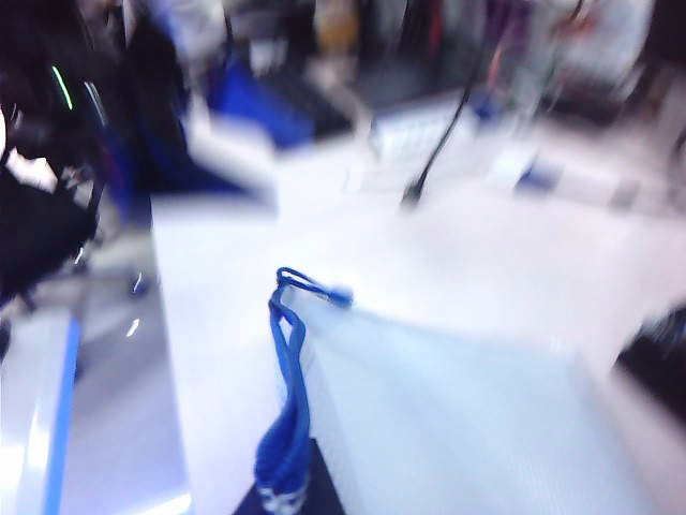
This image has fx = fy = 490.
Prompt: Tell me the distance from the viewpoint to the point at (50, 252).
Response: About 132.8 centimeters.

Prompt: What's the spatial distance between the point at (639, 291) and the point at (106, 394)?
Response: About 138.0 centimeters.

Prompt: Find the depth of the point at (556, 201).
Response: About 55.1 centimeters.

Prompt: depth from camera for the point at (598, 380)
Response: About 36.8 centimeters.

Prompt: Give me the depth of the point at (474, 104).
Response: About 73.5 centimeters.

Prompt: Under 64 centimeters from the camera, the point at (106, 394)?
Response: No.

